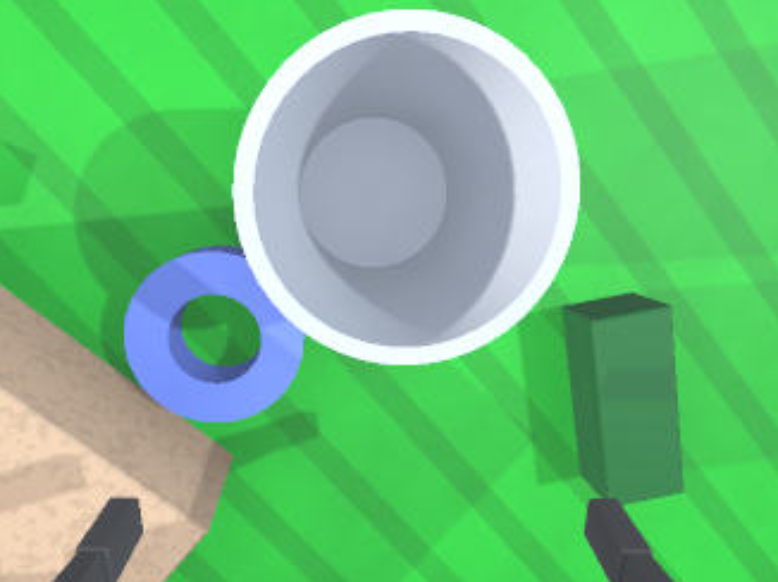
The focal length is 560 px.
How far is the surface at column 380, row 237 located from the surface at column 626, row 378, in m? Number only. 0.101
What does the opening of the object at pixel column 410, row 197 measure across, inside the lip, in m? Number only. 0.067
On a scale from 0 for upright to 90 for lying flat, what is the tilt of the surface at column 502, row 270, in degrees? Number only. 4
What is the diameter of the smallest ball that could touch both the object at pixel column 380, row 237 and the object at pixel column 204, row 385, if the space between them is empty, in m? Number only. 0.012
